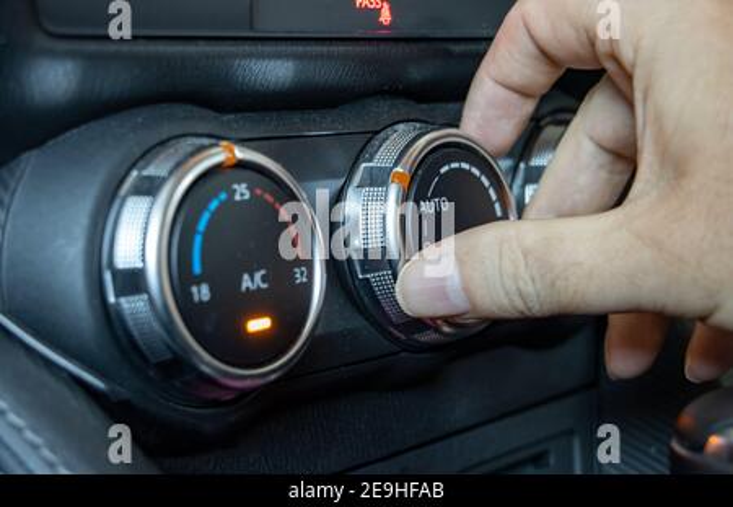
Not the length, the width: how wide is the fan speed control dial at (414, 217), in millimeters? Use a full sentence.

Width-wise, the fan speed control dial at (414, 217) comes in at 52 mm.

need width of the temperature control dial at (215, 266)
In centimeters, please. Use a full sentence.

The physical width of the temperature control dial at (215, 266) comes out to 5.5 cm.

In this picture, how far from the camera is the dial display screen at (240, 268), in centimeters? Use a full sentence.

The distance from the camera to the dial display screen at (240, 268) is 33.1 cm.

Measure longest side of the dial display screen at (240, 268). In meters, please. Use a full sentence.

The true length of the dial display screen at (240, 268), not its pixel size, is 0.044 m.

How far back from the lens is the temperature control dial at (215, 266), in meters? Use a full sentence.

The temperature control dial at (215, 266) lies at roughly 0.326 m from the camera.

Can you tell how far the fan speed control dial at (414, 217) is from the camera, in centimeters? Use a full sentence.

The camera is separated from the fan speed control dial at (414, 217) by 36.5 cm.

